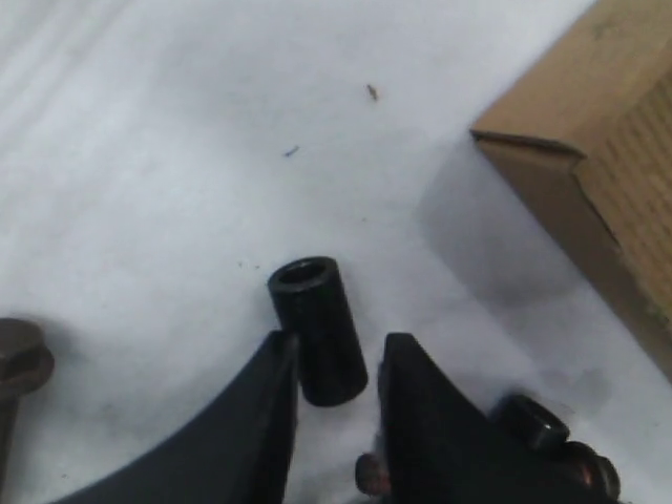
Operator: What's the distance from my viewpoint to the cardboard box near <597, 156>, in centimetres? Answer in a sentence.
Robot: The cardboard box near <597, 156> appears at a camera distance of 9.9 centimetres.
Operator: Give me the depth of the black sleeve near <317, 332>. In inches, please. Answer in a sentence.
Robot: Looking through the camera, the black sleeve near <317, 332> is about 4.5 inches away.
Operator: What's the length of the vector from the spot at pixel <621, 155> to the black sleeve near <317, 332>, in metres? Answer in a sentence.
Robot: The distance of the spot at pixel <621, 155> from the black sleeve near <317, 332> is about 0.071 metres.
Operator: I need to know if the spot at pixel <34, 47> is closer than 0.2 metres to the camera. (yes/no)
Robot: yes
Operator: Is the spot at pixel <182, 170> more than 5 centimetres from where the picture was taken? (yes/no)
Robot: yes
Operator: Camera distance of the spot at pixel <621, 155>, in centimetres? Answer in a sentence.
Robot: In this image, the depth of the spot at pixel <621, 155> is roughly 10.0 centimetres.
